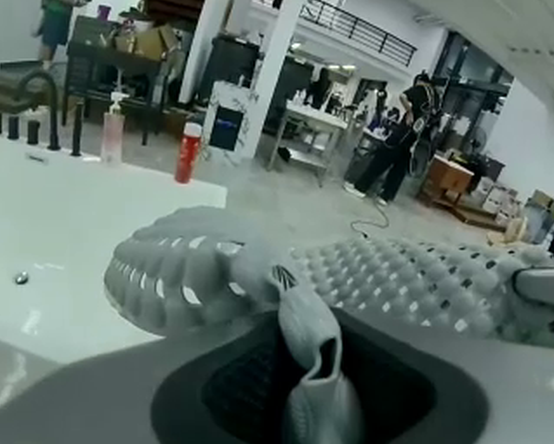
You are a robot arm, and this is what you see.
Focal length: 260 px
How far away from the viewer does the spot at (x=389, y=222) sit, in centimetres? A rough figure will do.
Estimated at 270 centimetres.
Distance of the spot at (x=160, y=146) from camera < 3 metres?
yes
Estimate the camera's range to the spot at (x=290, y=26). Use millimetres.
Around 2357 millimetres.
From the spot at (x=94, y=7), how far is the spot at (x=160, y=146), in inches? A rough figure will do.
The distance is about 139 inches.
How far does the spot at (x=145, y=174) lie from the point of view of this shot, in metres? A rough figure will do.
Somewhere near 0.90 metres.
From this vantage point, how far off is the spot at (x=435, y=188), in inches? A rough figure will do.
The depth is 149 inches.
